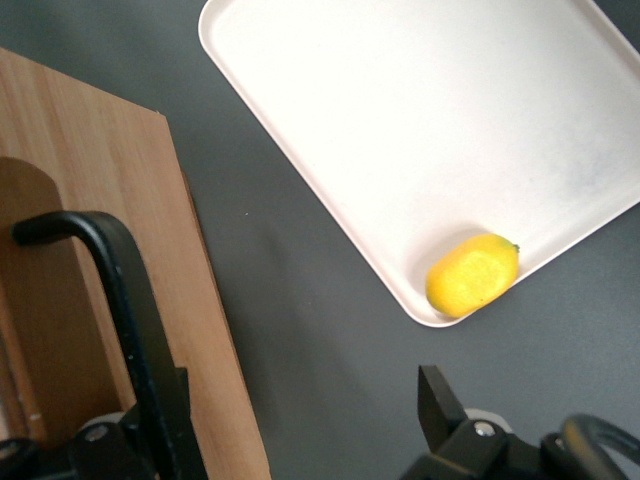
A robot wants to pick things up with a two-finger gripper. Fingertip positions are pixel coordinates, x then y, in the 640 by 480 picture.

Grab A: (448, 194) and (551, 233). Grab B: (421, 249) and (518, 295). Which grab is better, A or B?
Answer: B

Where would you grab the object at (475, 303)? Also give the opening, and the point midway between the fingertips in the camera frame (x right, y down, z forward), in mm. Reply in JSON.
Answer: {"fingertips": [[444, 238], [495, 303]], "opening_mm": 71, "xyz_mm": [125, 26, 331]}

